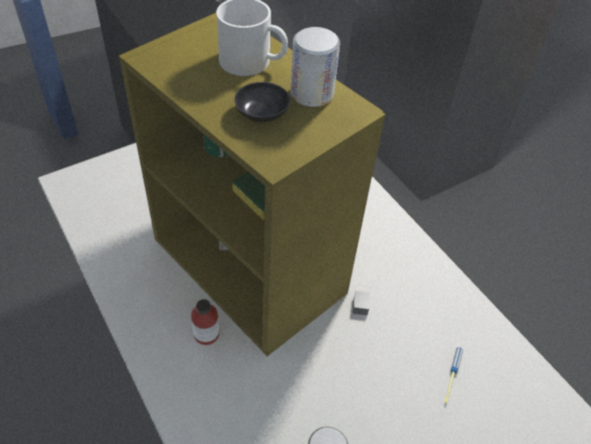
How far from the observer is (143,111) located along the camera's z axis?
1.22 m

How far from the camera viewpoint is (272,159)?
0.97m

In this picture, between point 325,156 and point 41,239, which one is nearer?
point 325,156

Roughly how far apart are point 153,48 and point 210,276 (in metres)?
0.54

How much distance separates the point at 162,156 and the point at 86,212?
0.37m

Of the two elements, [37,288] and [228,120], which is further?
[37,288]

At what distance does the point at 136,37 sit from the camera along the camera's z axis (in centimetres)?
209.7

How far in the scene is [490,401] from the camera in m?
1.30

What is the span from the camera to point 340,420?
1.26 m

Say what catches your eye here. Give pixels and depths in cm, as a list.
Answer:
- block (361, 303): 140.6 cm
- screwdriver (455, 366): 133.1 cm
- bowl (262, 101): 104.9 cm
- can (314, 66): 98.4 cm

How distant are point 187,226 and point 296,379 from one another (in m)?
0.47

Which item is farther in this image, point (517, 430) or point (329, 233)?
point (517, 430)

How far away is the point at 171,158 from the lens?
1324mm

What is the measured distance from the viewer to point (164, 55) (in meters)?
1.13

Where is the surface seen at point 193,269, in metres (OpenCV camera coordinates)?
(-0.240, 0.110, 1.456)

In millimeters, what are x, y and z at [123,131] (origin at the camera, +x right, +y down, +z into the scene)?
(-776, -407, 2789)

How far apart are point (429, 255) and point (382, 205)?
18.9cm

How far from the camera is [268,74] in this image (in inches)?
43.48
